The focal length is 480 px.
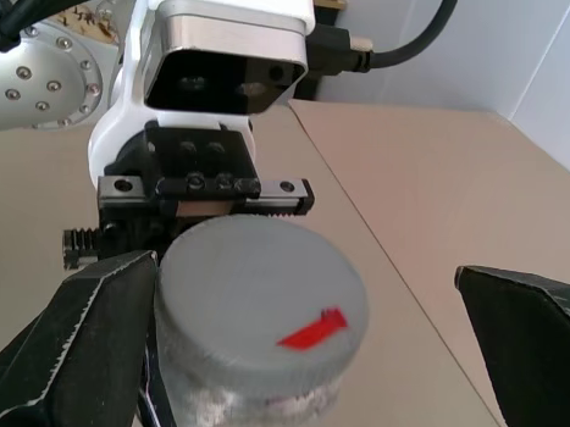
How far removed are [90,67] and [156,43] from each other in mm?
101

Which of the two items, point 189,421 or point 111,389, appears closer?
point 111,389

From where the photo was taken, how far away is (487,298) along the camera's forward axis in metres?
0.092

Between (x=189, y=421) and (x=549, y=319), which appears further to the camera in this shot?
(x=189, y=421)

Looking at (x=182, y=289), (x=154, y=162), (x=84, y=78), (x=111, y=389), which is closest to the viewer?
(x=111, y=389)

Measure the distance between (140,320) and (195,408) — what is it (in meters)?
0.026

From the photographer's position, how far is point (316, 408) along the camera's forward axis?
10.4 centimetres

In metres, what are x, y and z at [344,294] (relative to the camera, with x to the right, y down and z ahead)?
(0.013, 0.018, 0.108)

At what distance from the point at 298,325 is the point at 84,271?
0.142 feet

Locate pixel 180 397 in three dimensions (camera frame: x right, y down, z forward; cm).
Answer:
(-2.3, 4.0, 10.2)

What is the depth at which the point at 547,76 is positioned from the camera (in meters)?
0.789

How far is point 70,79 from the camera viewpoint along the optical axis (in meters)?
0.208

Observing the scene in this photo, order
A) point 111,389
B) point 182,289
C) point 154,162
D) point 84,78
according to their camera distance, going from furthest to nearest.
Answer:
point 84,78, point 154,162, point 182,289, point 111,389

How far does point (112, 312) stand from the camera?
0.242 feet

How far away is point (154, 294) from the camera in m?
0.100

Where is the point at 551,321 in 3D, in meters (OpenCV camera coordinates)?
(0.040, 0.016, 0.073)

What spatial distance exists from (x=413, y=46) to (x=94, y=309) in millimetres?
150

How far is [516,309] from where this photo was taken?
8.2cm

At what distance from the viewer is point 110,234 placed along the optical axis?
15.9 centimetres

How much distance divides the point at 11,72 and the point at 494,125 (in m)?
0.803

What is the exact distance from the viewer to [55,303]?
2.71 inches

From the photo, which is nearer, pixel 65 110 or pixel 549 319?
pixel 549 319

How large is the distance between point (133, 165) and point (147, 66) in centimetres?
3.9
